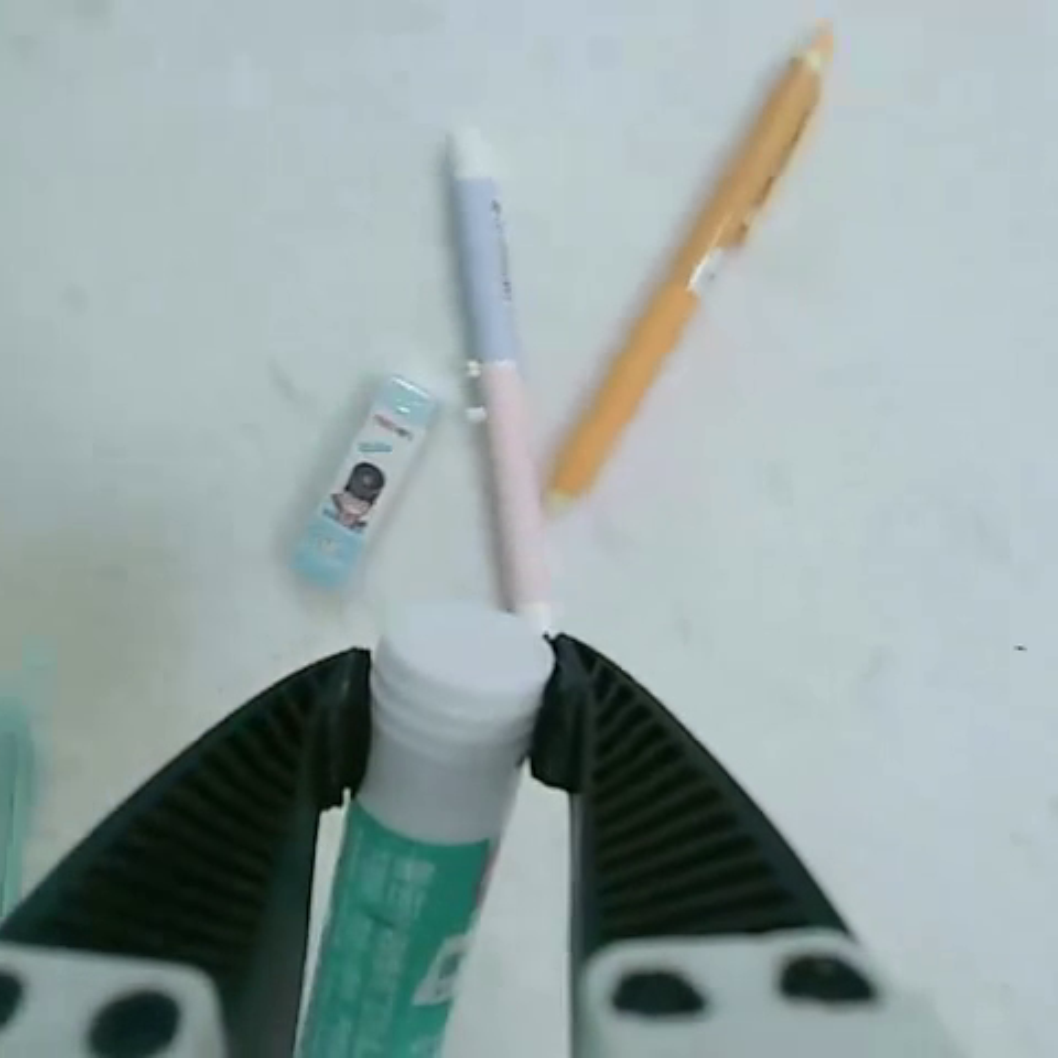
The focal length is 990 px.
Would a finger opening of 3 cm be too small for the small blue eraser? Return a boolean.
false
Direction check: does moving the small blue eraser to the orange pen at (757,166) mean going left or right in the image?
right
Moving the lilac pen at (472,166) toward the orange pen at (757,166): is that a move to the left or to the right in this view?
right
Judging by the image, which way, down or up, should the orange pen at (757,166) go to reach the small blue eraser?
down
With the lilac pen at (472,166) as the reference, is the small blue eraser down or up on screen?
down
